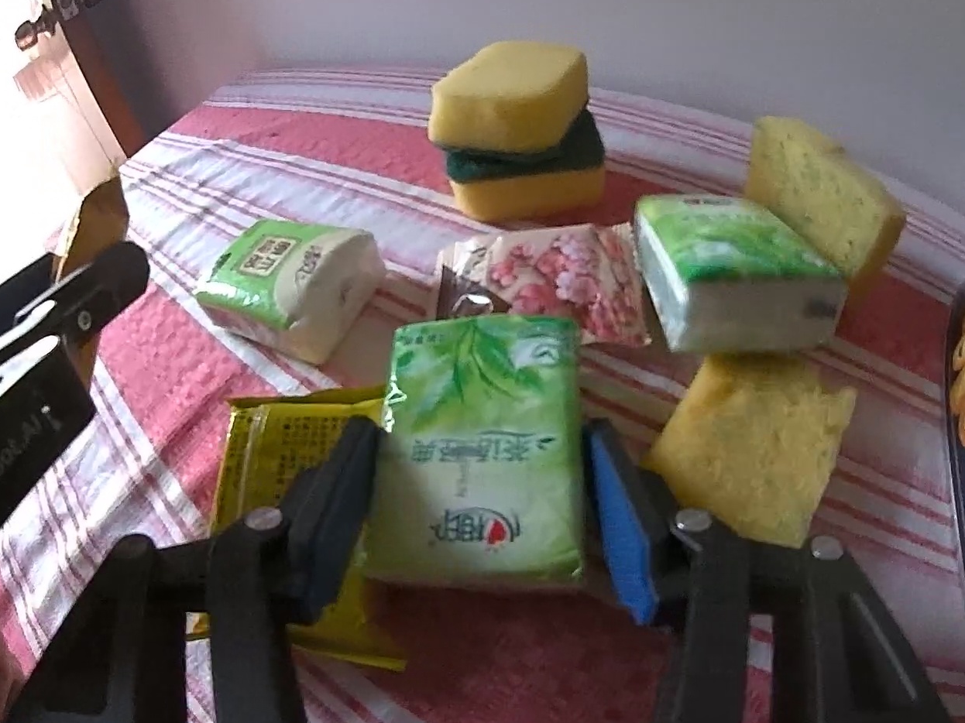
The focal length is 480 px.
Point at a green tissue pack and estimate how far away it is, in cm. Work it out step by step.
Location: (483, 385)
Endpoints: (380, 452), (581, 452)
Apparent size = 581 - 380 = 201 px
Real size ≈ 4.5 cm
Depth = focal length * real size / apparent size = 480 * 4.5 / 201 = 10.7 cm
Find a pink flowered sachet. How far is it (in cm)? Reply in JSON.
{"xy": [568, 276], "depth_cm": 14.0}
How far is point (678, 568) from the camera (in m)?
0.068
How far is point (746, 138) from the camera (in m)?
0.212
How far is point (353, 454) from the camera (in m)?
0.095
